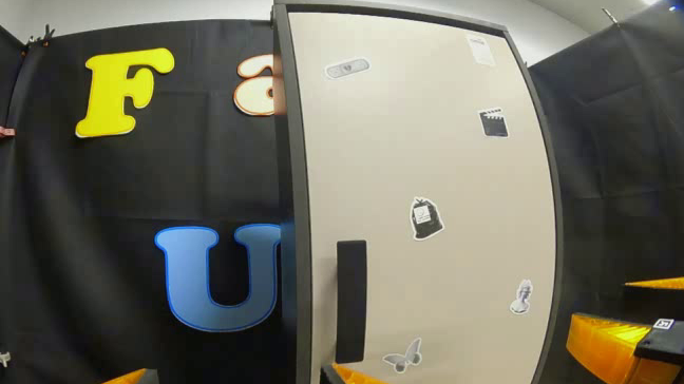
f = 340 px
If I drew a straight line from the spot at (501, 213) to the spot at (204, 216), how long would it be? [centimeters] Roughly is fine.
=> The distance is about 64 cm.
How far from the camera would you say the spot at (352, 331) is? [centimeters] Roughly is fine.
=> It's about 34 cm away.
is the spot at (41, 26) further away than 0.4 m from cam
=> yep
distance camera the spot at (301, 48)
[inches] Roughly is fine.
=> Around 16 in.
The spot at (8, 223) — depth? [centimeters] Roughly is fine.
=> I'd estimate 55 cm.
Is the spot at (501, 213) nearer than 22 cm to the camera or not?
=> nope
